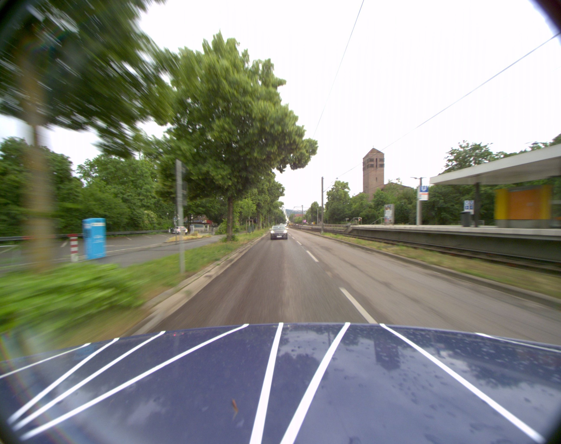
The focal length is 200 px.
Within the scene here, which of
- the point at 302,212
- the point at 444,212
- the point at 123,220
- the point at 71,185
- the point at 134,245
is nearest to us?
the point at 134,245

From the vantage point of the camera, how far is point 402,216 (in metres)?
45.1

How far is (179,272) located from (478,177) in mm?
13395

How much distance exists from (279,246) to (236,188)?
4817mm

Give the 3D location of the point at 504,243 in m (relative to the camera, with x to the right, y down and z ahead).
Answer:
(9.77, 0.84, 8.63)

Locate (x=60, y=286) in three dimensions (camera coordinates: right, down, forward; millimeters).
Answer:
(-3245, 915, 2890)

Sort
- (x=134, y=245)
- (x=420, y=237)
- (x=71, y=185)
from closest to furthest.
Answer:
(x=420, y=237)
(x=134, y=245)
(x=71, y=185)

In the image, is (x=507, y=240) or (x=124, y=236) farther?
(x=124, y=236)

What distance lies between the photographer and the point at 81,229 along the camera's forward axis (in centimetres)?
2199

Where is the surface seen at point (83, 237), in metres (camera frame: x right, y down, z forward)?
(-22.22, 1.50, 22.15)

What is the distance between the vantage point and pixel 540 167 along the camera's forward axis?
7.47 metres

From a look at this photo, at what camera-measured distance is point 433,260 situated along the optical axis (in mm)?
7338

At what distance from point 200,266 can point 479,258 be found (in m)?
11.2

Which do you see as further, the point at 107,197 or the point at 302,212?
the point at 302,212

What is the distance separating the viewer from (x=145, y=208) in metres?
36.9

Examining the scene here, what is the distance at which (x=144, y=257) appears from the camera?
919 cm

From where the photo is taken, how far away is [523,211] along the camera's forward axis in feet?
30.3

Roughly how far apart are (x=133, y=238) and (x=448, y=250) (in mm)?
31755

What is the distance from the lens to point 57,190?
1860 cm

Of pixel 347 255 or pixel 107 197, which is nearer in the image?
pixel 347 255

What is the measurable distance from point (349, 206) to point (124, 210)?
6749 centimetres

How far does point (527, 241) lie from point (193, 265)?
12245mm

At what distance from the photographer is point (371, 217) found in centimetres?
5528
